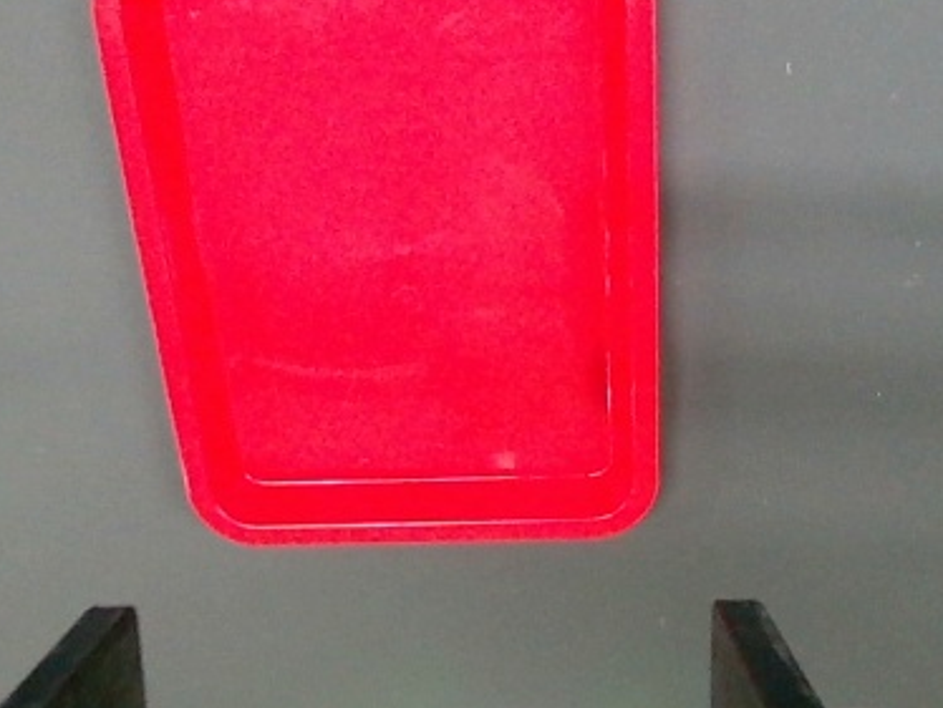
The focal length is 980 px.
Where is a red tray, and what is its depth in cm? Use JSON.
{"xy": [132, 187], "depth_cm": 49.2}
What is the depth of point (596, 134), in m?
0.495
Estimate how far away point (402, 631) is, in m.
0.612
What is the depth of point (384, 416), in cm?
55.8
